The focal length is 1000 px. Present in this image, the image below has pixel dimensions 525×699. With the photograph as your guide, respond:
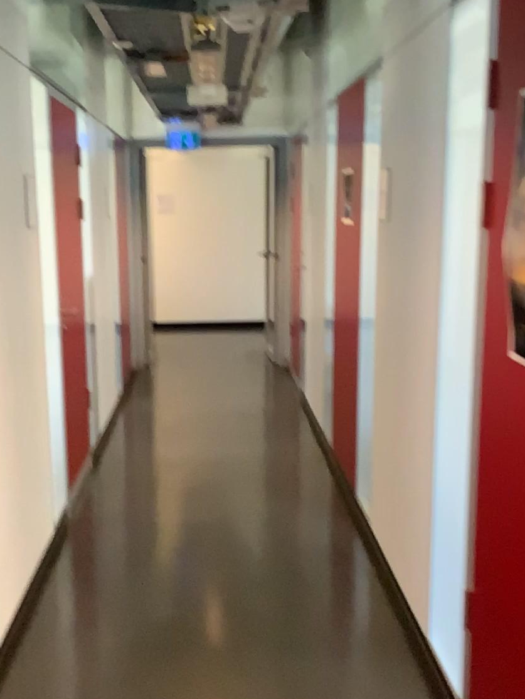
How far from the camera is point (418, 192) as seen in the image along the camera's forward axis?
11.8ft

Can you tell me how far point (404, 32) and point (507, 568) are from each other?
2.15 meters

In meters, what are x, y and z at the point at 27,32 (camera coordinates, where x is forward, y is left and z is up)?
(4.18, 0.98, 1.32)

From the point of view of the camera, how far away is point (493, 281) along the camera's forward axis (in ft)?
7.87

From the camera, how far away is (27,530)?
159 inches

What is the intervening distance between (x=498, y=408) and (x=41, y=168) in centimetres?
271

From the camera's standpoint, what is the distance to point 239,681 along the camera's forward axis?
326cm

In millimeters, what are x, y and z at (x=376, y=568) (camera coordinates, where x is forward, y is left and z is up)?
(4237, -484, -933)

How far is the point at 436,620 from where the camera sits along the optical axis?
3161mm

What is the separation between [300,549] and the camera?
4.46 meters

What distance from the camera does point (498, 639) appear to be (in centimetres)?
247

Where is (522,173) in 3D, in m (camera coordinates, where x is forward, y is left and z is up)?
(2.32, -0.58, 0.39)

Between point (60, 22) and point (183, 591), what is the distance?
2.85 metres

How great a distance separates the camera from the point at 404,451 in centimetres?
392

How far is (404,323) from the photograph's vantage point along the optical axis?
3.93m
